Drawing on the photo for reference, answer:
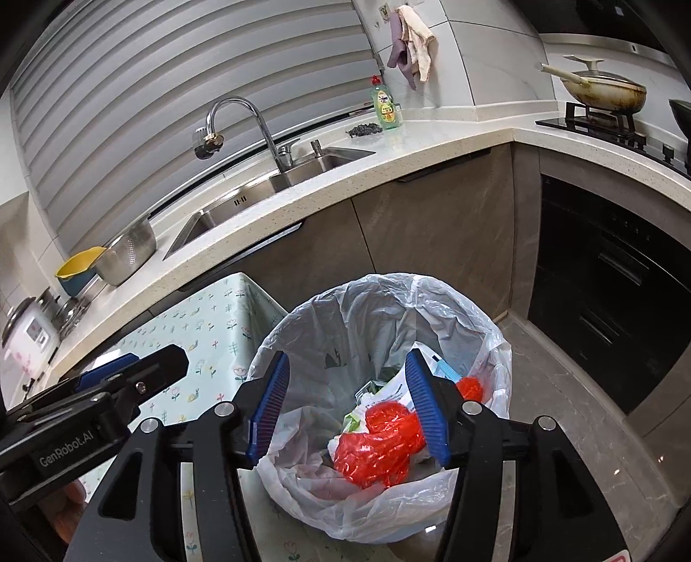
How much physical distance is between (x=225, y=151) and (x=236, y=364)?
922 millimetres

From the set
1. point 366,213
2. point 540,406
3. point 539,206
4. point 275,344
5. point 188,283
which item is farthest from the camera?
point 540,406

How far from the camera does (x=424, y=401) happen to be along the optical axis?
90 millimetres

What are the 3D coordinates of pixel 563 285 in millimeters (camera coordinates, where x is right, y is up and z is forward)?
(675, 17, 635)

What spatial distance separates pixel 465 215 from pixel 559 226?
11.63 inches

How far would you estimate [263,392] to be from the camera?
0.088 meters

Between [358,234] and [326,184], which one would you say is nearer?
[326,184]

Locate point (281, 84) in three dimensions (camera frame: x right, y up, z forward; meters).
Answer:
(-0.255, 0.795, 0.787)

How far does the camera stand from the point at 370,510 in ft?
0.440

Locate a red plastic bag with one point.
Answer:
[380,445]

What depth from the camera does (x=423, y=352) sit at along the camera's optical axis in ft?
1.012

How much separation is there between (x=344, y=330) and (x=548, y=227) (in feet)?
2.243

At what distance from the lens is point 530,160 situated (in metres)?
0.537

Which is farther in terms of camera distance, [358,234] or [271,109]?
[271,109]

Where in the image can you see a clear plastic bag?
(380, 303)

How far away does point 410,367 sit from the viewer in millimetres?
112

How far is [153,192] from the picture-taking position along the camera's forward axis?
0.820m

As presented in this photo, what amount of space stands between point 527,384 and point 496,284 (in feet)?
1.295

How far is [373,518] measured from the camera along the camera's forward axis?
0.425 feet
